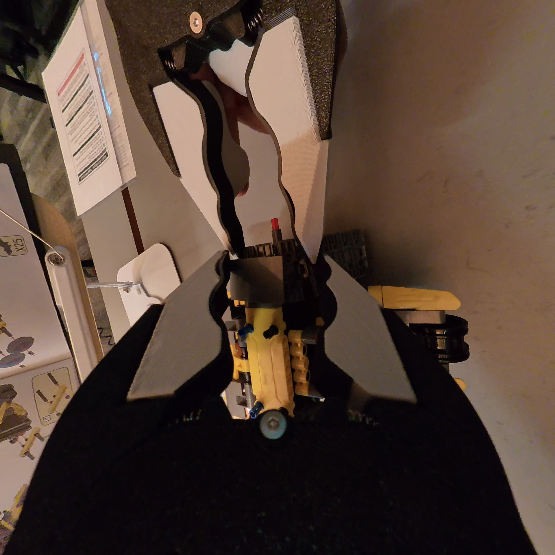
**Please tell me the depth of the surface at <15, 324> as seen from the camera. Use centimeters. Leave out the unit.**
19.2

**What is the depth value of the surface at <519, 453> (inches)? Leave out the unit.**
7.0

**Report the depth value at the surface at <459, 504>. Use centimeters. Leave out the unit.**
4.1

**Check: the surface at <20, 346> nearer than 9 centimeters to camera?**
No.

